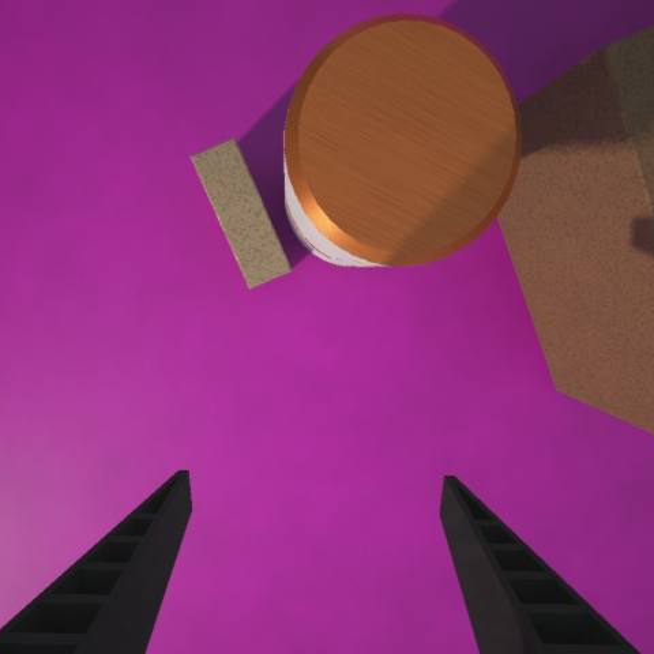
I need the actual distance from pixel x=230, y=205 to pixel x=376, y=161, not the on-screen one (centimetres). 8.7 cm
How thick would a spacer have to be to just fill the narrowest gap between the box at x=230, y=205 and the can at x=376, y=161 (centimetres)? 0.9 cm
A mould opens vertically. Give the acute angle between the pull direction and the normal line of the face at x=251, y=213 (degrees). 0°
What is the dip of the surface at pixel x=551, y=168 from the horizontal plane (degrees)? 90°
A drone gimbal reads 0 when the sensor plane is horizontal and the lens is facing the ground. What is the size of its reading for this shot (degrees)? 9°
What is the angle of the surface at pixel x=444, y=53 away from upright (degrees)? 90°
